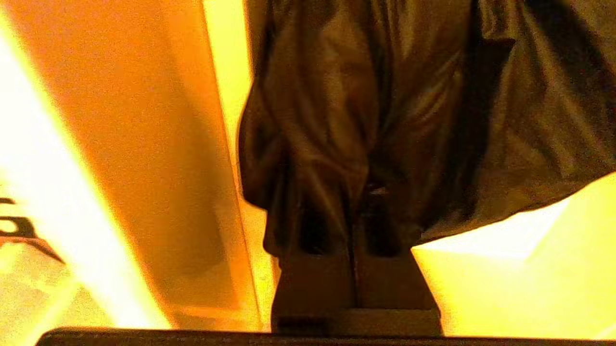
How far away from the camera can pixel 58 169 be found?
64mm

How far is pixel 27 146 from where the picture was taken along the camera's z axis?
0.060 metres

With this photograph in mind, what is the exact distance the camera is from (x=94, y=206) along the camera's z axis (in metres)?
0.069

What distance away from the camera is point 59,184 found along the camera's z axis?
6.5 centimetres

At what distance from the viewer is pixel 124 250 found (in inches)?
3.06

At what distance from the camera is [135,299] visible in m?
0.088

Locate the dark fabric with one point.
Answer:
(408, 96)
